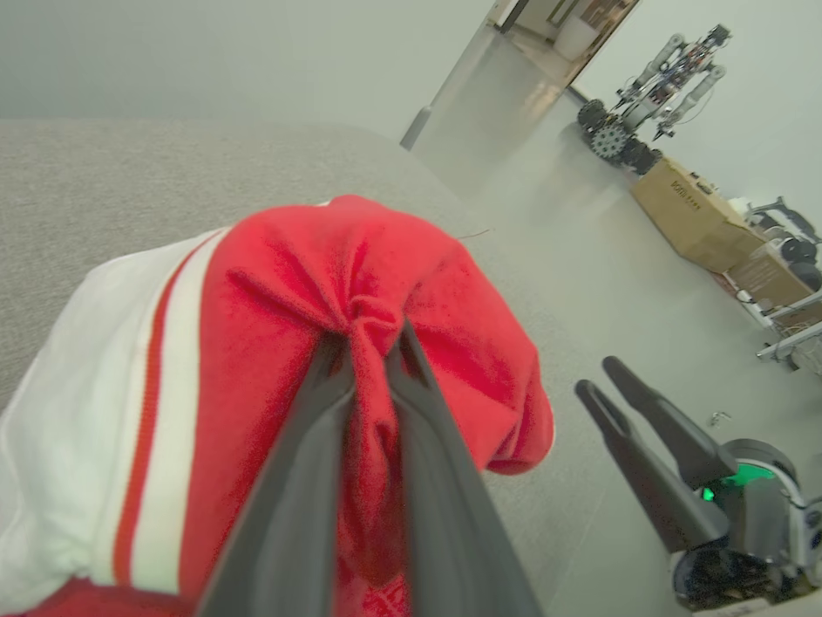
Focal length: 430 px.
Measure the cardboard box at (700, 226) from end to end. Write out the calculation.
Physical span: about 65.1 cm
Endpoints: (648, 172), (737, 264)
Apparent span = sqrt((737 - 648)^2 + (264 - 172)^2) = 128 px
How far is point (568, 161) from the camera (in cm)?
225.0
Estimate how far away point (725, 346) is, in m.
1.679
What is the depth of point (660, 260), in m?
1.955
